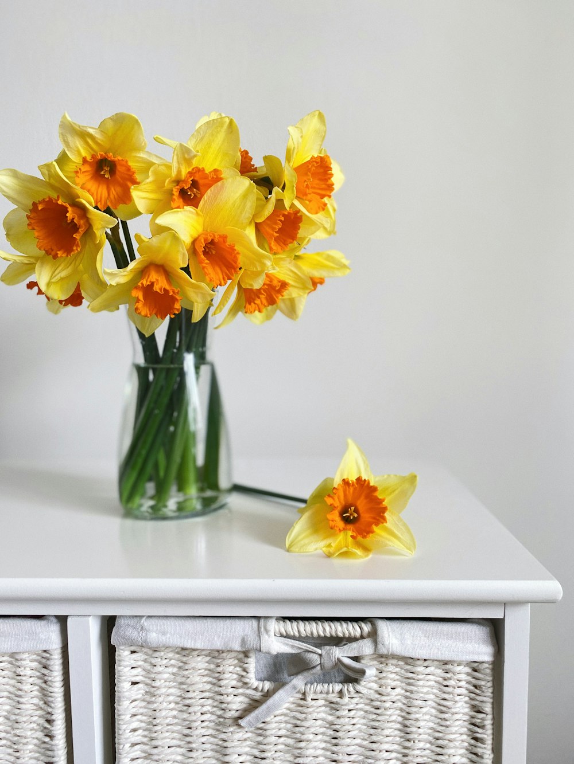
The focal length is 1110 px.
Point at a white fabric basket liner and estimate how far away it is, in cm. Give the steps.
Pixel: (265, 637)
Edge pixels: (115, 631), (495, 640)
Size in the image = √((495 − 115)² + (640 − 631)²) = 380 px
Real size ≈ 27.7 cm
Distance = focal length × real size / size in the image = 1110 × 27.7 / 380 = 80.9 cm
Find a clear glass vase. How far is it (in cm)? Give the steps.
Pixel: (174, 428)
Edge pixels: (172, 516), (181, 312)
Size in the image = √((181 − 172)² + (516 − 312)²) = 204 px
Real size ≈ 17.2 cm
Distance = focal length × real size / size in the image = 1110 × 17.2 / 204 = 93.6 cm
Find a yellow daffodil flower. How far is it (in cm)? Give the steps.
Pixel: (282, 284)
Edge pixels: (215, 313), (342, 255)
Size in the image = √((342 − 215)² + (313 − 255)²) = 140 px
Real size ≈ 11.3 cm
Distance = focal length × real size / size in the image = 1110 × 11.3 / 140 = 89.6 cm
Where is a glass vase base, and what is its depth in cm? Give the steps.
Pixel: (178, 506)
Edge pixels: (124, 513), (228, 500)
Size in the image = √((228 − 124)² + (513 − 500)²) = 105 px
Real size ≈ 8.9 cm
Distance = focal length × real size / size in the image = 1110 × 8.9 / 105 = 94.1 cm
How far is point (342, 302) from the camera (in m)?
1.217
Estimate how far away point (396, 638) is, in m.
0.806
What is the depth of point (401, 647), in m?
0.806
